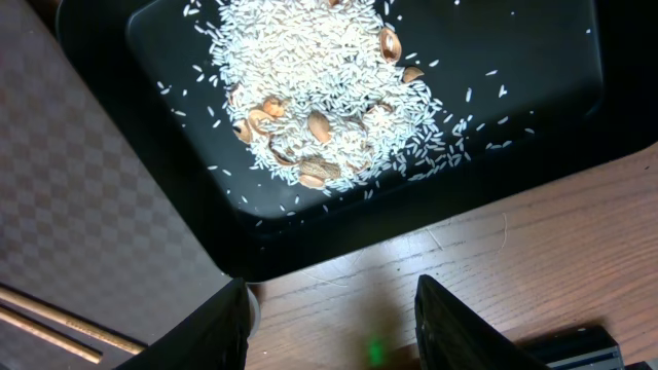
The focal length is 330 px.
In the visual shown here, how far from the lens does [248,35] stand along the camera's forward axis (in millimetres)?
193

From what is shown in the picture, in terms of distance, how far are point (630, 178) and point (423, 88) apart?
0.159 metres

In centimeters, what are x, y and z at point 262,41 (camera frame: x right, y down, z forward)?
(-3.7, -8.3, 19.3)

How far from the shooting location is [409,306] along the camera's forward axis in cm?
27.9

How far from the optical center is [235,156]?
0.227 meters

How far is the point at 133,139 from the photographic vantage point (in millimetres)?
191

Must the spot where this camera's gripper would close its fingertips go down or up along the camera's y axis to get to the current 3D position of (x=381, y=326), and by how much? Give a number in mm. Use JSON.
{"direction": "down", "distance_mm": 90}

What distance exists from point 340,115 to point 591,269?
231 mm

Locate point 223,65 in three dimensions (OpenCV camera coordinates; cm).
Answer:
(-6.2, -7.2, 20.2)

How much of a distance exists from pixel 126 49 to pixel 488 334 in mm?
229

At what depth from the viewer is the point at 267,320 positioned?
29.2 cm

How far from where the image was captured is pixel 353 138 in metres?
0.214

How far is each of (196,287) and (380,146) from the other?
19.2 centimetres

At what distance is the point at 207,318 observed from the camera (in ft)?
0.240

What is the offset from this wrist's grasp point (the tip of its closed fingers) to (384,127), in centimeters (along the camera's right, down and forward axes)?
(3.7, -7.0, 11.7)

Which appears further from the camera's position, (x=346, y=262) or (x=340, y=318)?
(x=340, y=318)

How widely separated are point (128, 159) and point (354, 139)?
15.8 cm

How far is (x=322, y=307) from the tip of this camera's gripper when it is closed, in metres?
0.202

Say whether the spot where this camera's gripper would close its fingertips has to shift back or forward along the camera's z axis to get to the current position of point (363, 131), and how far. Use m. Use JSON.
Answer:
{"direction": "forward", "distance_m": 0.118}

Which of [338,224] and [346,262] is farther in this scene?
[346,262]

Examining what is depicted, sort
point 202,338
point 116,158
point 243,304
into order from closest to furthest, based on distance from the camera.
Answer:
point 202,338, point 243,304, point 116,158

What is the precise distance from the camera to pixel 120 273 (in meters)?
0.276

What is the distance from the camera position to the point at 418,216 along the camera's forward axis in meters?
0.207

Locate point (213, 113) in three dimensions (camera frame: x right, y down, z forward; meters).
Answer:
(-0.073, -0.045, 0.215)

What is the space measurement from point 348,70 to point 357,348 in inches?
9.54

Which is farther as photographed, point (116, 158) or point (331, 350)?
point (331, 350)

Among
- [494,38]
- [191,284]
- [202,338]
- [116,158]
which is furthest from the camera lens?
[191,284]
